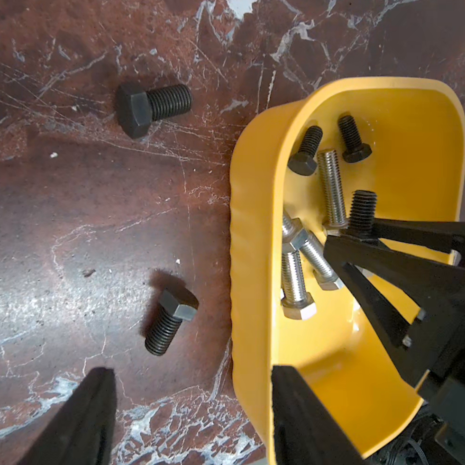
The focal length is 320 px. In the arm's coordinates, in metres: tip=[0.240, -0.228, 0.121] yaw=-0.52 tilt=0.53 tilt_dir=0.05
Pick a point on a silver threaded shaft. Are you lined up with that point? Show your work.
Silver threaded shaft: at (328, 161)
Going straight down, the gripper lands at: (111, 259)
Error right in the picture ~ 0.157 m
Error up in the picture ~ 0.051 m
Picture right, in the arm's axes = (cos(yaw), sin(yaw)) = (cos(-0.52), sin(-0.52)) = (0.868, -0.497)
Picture up, in the arm's axes = (-sin(yaw), cos(yaw)) = (0.497, 0.868)
Move = error right * picture right + error up * picture up = 0.157 * (0.868, -0.497) + 0.051 * (0.497, 0.868) = (0.162, -0.034) m
Goal = tip + move = (0.240, -0.228) + (0.162, -0.034) = (0.402, -0.262) m
Distance to move = sqrt(0.162**2 + (-0.034)**2) = 0.166 m
Lined up (within 0.02 m)? 0.166 >= 0.02, so no
